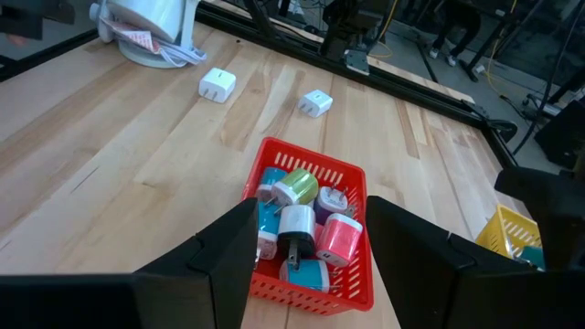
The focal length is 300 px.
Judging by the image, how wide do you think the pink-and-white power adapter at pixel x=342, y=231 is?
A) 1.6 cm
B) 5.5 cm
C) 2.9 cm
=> C
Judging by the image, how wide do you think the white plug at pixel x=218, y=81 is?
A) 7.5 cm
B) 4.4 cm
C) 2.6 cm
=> B
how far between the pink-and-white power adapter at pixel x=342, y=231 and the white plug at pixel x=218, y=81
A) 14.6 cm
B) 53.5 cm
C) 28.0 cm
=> C
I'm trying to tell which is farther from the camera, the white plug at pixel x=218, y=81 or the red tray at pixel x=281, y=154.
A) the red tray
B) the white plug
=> B
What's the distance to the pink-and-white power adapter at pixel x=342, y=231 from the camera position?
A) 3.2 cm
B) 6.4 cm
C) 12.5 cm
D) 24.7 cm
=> D
